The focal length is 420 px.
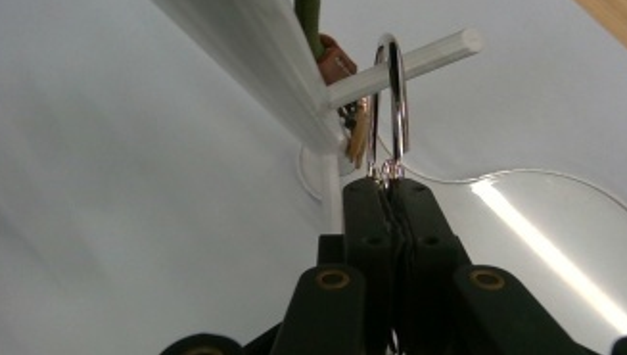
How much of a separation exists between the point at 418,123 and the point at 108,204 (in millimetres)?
223

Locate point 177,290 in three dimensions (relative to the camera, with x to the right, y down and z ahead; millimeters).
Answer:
(-92, 77, 289)

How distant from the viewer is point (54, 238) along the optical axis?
0.31 meters

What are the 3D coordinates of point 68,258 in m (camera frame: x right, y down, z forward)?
(-0.173, 0.057, 0.308)

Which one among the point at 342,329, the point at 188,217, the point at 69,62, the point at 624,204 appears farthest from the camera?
the point at 69,62

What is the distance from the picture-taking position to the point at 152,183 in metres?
0.30

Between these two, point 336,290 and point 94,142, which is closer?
point 336,290

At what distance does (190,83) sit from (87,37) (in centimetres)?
9.1

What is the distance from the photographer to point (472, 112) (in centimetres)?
26.2

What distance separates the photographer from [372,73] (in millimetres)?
108

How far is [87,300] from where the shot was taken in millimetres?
302

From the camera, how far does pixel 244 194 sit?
0.941 feet

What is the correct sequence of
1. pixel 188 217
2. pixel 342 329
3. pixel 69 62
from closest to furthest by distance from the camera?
pixel 342 329 → pixel 188 217 → pixel 69 62

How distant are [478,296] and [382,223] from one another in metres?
0.03

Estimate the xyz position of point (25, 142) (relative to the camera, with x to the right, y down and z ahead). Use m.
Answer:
(-0.210, -0.025, 0.324)

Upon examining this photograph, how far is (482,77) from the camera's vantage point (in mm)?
263

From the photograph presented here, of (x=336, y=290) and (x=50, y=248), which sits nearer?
(x=336, y=290)

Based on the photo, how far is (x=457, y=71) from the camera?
266 millimetres

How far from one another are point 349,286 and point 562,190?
22.6 centimetres

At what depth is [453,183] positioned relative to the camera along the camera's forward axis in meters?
0.26

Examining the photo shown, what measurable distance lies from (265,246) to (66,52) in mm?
209

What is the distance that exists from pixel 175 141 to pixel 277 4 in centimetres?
23.5

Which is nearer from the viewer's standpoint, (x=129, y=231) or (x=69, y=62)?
(x=129, y=231)
